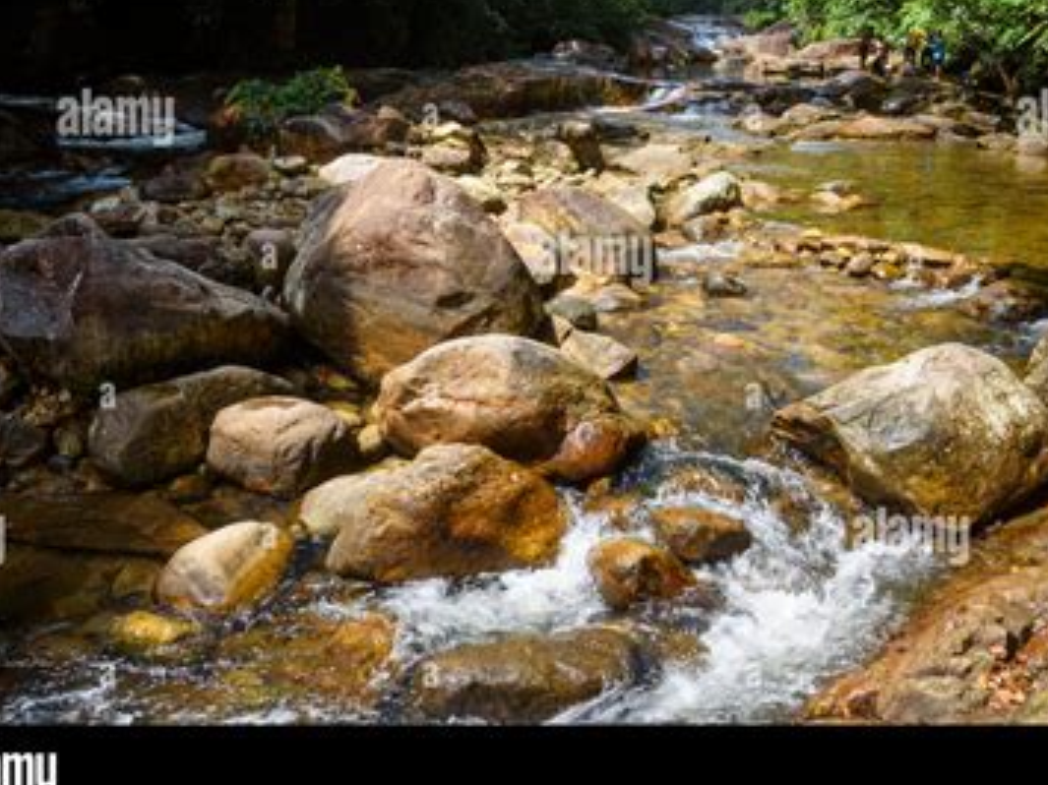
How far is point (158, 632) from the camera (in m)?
4.359
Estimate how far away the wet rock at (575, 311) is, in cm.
768.0
